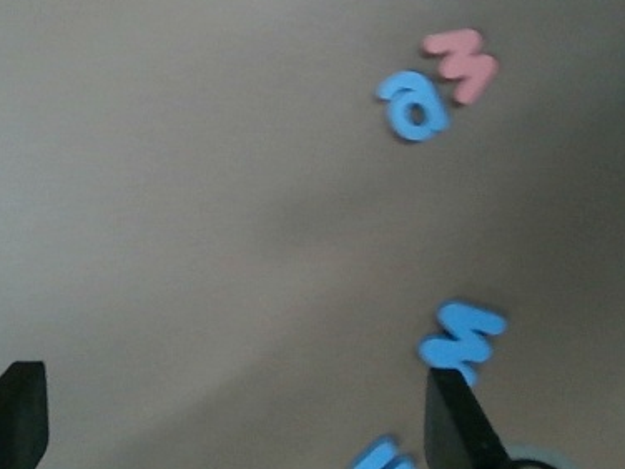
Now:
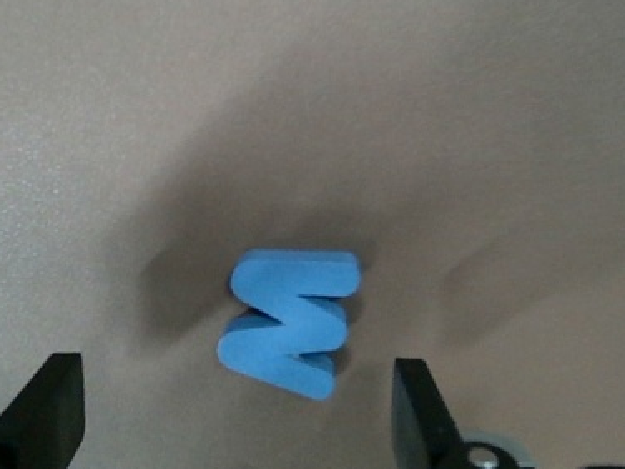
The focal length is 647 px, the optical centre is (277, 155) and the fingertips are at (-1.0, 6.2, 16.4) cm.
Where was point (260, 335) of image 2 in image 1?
[443, 346]
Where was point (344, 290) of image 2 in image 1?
[495, 331]
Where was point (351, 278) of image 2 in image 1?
[500, 325]
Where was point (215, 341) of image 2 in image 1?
[417, 345]
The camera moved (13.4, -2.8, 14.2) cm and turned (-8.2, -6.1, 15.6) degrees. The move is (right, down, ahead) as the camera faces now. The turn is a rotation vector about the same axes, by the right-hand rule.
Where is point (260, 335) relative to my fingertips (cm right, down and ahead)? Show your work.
Match in image 1: (443, 346)
Lens distortion: small
With the camera's turn undone = (443, 346) rotated by (8.2, 6.1, -15.6) degrees = (546, 194)
Parallax in x = 546 - 260 = 286 px
Pixels from centre = 546 - 277 = 269 px
Depth = (focal length × move right - pixels from centre × move ahead) / parallax = (647 × 13.4 - 269 × 14.2) / 286 = (8669.8 - 3819.8) / 286 = 4850 / 286 = 17.0 cm
Right of the camera = (x - centre x) × depth / focal length = (260 - 277) × 17.0 / 647 = -0.4 cm
Down from the camera = (y - centre y) × depth / focal length = (335 - 155) × 17.0 / 647 = 4.7 cm
From the fingertips = (right, down, depth) - fingertips = (-0.4, 4.7, 17.0) - (-1.0, 6.2, 16.4) = (0.6, -1.5, 0.6) cm
Between the fingers? maybe
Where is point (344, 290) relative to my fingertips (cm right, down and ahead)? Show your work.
Match in image 1: (495, 331)
Lens distortion: small
With the camera's turn undone = (495, 331) rotated by (8.2, 6.1, -15.6) degrees = (597, 166)
Parallax in x = 597 - 344 = 253 px
Pixels from centre = 597 - 277 = 320 px
Depth = (focal length × move right - pixels from centre × move ahead) / parallax = (647 × 13.4 - 320 × 14.2) / 253 = (8669.8 - 4544) / 253 = 4125.8 / 253 = 16.3 cm
Right of the camera = (x - centre x) × depth / focal length = (344 - 277) × 16.3 / 647 = 1.7 cm
Down from the camera = (y - centre y) × depth / focal length = (290 - 155) × 16.3 / 647 = 3.4 cm
From the fingertips = (right, down, depth) - fingertips = (1.7, 3.4, 16.3) - (-1.0, 6.2, 16.4) = (2.7, -2.8, -0.1) cm
Between the fingers? no
